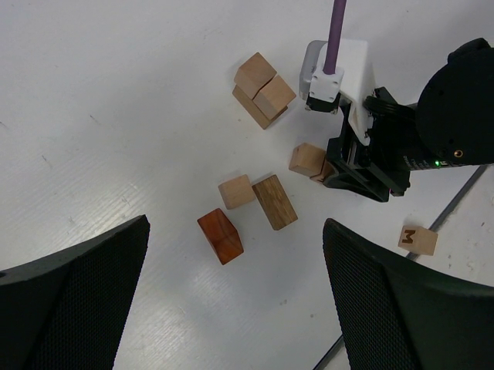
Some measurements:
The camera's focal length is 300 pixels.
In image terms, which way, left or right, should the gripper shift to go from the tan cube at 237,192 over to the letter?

right

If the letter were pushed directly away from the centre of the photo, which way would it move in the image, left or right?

right

